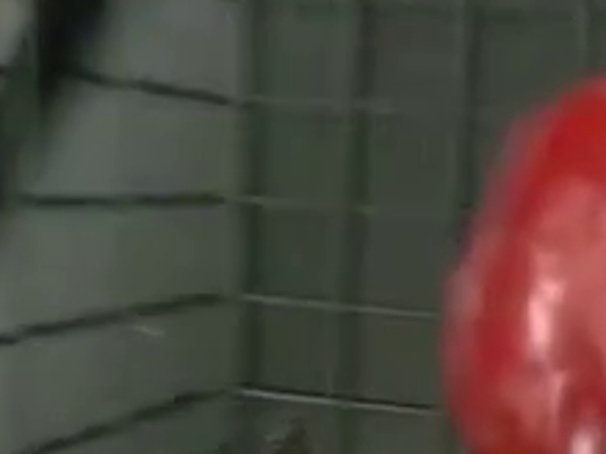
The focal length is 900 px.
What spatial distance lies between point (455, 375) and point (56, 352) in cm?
14.5

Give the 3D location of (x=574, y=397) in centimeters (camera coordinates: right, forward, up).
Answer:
(4.4, 14.1, -2.8)

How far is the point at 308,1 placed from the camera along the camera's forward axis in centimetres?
23.6

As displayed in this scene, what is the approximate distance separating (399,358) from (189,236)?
0.214 feet

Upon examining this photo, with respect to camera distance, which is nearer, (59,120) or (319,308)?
(319,308)

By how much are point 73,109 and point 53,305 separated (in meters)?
0.05

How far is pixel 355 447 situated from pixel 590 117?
0.12 m

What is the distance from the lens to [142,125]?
10.08 inches

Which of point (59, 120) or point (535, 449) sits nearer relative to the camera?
point (535, 449)

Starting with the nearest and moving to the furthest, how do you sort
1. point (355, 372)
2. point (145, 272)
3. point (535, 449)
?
point (535, 449), point (355, 372), point (145, 272)

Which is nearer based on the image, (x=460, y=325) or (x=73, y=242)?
(x=460, y=325)

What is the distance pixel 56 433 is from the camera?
275 millimetres

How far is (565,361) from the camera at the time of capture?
0.463 ft

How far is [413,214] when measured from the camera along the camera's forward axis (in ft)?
0.75

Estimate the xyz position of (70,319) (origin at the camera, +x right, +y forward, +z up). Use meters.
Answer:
(-0.061, 0.270, -0.026)

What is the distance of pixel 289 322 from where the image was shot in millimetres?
244

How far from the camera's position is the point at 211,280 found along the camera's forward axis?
252 mm

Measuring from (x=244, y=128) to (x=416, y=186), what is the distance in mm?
48

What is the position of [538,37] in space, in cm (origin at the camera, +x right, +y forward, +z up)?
(5.6, 21.3, 4.6)

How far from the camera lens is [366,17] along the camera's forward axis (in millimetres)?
230

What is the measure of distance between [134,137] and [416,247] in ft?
0.27

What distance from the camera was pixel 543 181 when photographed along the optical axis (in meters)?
0.15

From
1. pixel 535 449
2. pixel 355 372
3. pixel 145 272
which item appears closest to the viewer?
pixel 535 449
